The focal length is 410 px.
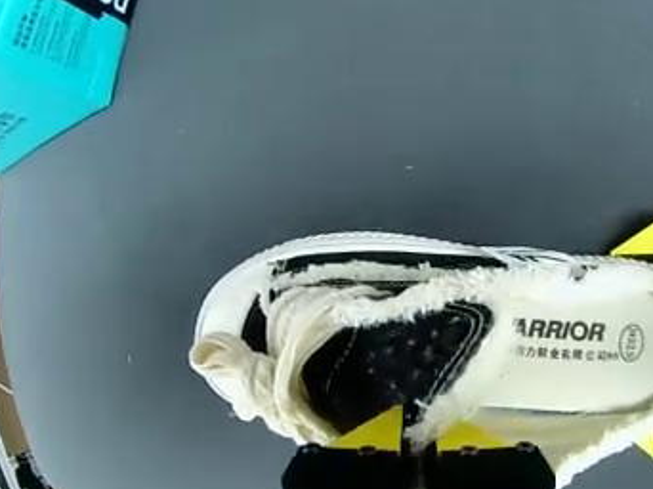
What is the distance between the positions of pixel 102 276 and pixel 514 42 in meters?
0.356

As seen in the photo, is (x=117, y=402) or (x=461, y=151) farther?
(x=117, y=402)

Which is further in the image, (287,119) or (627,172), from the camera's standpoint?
(287,119)

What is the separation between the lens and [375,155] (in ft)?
0.709

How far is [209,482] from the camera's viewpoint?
26.9cm

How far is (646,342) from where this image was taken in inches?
5.05

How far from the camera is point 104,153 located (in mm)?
325

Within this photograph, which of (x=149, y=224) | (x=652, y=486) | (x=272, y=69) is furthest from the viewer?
(x=149, y=224)

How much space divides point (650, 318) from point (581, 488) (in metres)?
0.112

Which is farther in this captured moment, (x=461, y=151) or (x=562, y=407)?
(x=461, y=151)

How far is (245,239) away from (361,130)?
9.6 cm

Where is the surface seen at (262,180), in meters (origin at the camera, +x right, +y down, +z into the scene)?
(-0.040, -0.039, 0.246)

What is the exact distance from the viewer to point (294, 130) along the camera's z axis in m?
0.238

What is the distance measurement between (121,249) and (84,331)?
0.342 ft

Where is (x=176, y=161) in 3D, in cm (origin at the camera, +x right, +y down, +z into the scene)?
(-11.3, -6.0, 28.0)

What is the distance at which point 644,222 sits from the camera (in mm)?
155

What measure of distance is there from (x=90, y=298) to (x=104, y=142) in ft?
0.458

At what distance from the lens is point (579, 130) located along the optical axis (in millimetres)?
170

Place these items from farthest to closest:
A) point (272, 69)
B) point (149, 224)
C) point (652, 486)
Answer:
1. point (149, 224)
2. point (272, 69)
3. point (652, 486)

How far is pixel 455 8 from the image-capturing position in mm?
200

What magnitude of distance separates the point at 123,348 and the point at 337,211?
22.5 centimetres

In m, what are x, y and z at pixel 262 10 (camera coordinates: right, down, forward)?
(-0.055, -0.168, 0.257)

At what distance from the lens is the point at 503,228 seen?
0.612 ft
